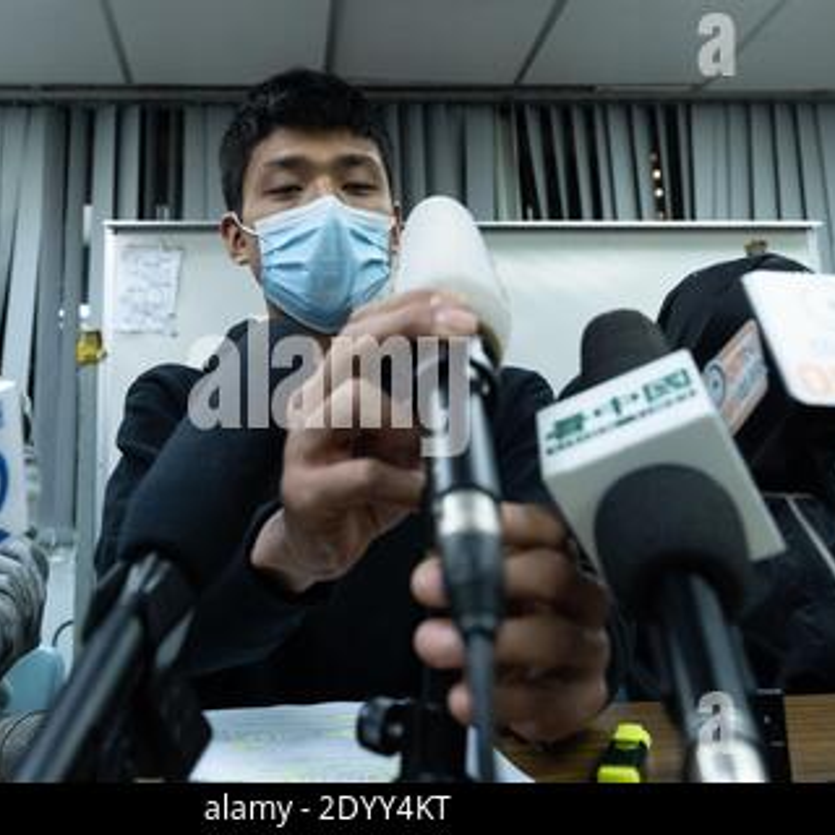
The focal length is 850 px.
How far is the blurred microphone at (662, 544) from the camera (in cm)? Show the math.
Opposite edges: (579, 374), (769, 773)
Actual span across the line of sight ≈ 12.6 cm
Apparent span = √((769 − 579)² + (773 − 374)²) = 442 px
Distance from the camera = focal length × actual span / apparent span = 850 × 12.6 / 442 = 24.2 cm
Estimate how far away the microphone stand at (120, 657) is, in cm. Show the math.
Opposite edges: (157, 554), (54, 782)
Actual span across the line of sight ≈ 7.3 cm
Apparent span = √((157 − 54)² + (782 − 554)²) = 250 px
Distance from the camera = focal length × actual span / apparent span = 850 × 7.3 / 250 = 24.8 cm
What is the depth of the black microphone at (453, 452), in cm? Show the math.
Opposite edges: (405, 220), (493, 779)
Actual span across the line of sight ≈ 16.2 cm
Apparent span = √((493 − 405)² + (779 − 220)²) = 566 px
Distance from the camera = focal length × actual span / apparent span = 850 × 16.2 / 566 = 24.3 cm
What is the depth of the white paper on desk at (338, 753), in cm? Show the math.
Opposite edges: (189, 777), (529, 777)
Actual span across the line of sight ≈ 19.6 cm
Apparent span = 529 − 189 = 340 px
Distance from the camera = focal length × actual span / apparent span = 850 × 19.6 / 340 = 49.0 cm
